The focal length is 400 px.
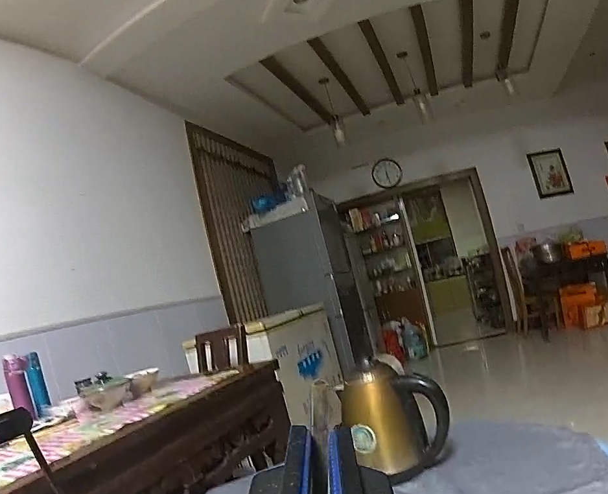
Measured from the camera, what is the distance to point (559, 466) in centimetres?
46.7

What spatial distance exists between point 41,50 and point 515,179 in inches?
186.25

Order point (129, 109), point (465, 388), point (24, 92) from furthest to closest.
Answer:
point (465, 388), point (129, 109), point (24, 92)

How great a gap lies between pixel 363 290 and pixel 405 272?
1077 mm

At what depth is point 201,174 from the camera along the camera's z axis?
3103 millimetres

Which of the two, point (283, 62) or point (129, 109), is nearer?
point (129, 109)

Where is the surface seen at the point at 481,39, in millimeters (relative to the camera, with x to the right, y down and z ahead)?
(1527, -1955, 2983)

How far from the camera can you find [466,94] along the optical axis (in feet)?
13.13

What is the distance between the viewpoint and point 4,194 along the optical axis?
4.678 ft

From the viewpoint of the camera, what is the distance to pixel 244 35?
7.824 feet

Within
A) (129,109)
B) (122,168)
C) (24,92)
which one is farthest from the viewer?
(129,109)

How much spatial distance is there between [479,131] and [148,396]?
4.67 m

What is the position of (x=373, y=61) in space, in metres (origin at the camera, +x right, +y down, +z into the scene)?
(0.577, -1.663, 3.211)

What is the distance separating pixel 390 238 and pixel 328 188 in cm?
100.8

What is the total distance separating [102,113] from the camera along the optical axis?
2.19 metres

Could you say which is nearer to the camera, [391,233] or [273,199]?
[273,199]

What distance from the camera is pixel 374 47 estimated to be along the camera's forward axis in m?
2.88

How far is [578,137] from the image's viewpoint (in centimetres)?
395.0

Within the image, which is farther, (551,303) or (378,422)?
(551,303)

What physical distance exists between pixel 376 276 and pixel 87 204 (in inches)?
147.59

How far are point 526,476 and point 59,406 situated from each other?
1192 mm

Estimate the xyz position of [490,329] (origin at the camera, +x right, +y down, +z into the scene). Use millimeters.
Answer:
(2321, 948, 4498)

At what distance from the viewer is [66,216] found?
176.2 centimetres
